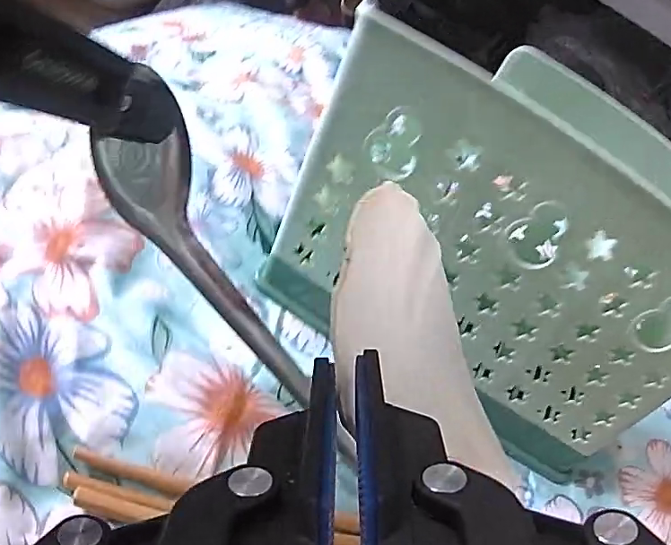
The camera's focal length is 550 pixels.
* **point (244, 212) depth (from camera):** 28 cm
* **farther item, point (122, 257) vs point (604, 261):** point (122, 257)
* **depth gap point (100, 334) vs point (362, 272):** 5 cm
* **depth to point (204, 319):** 23 cm
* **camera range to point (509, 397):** 23 cm
